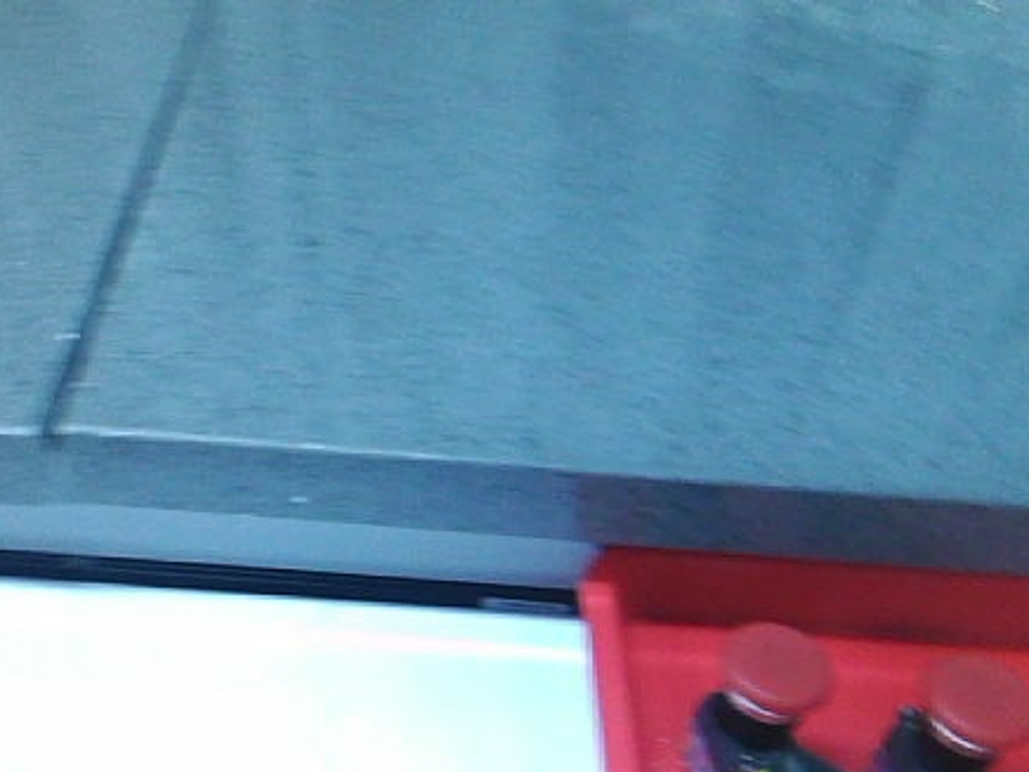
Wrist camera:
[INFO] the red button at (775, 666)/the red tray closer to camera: The red button.
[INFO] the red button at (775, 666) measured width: 4 centimeters.
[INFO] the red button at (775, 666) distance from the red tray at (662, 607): 10 centimeters.
